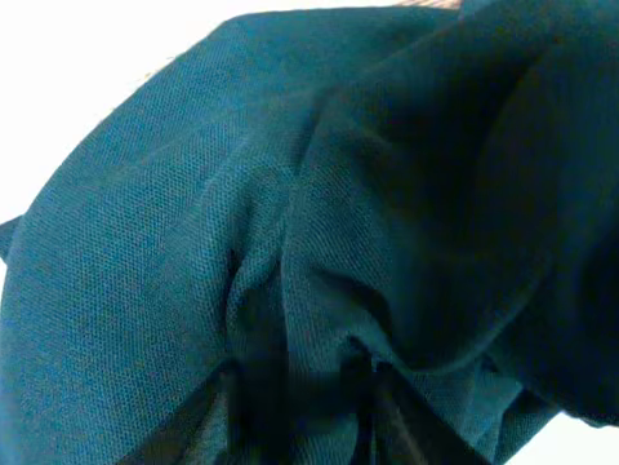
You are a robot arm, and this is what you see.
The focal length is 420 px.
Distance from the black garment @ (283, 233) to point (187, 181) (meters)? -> approx. 0.027 m
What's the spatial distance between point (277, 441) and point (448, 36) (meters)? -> approx. 0.106 m
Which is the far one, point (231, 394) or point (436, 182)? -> point (436, 182)
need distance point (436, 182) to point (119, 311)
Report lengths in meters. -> approx. 0.083 m
